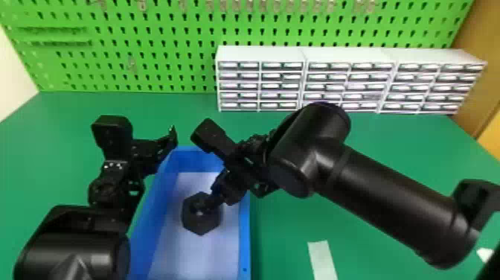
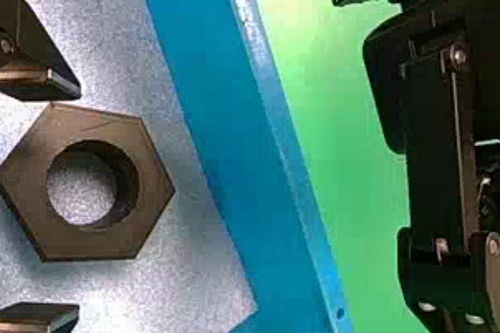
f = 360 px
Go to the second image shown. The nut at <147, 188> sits 220 mm from the camera.
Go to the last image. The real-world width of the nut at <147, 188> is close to 85 mm.
